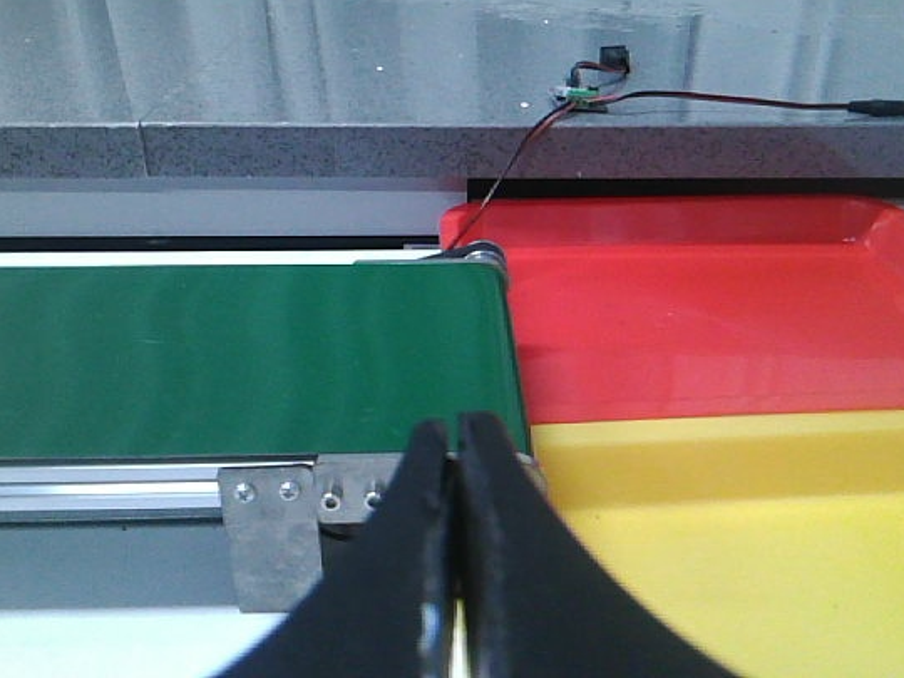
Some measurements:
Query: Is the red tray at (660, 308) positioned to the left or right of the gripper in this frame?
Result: To reach the red tray at (660, 308), the hand has to go right.
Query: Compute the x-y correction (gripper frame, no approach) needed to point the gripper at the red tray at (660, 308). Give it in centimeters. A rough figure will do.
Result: Aligning the claw with the red tray at (660, 308) in the gripper's frame takes 13 centimeters right and 14 centimeters down.
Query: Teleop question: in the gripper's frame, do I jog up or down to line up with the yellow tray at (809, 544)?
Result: In the tool frame, pointing straight at the yellow tray at (809, 544) requires the gripper to move down.
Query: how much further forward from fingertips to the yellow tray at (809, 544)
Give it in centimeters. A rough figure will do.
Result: The forward distance from the fingertips along the gripper's axis to the yellow tray at (809, 544) is 18 centimeters.
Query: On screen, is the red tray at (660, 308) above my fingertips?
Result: Yep.
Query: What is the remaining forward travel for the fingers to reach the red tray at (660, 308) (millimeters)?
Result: In the pointing direction, the distance still to close between the jaws and the red tray at (660, 308) is 379 millimeters.
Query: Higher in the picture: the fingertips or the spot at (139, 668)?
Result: In the picture, the fingertips appear higher than the spot at (139, 668).
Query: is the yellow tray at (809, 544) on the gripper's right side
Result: yep
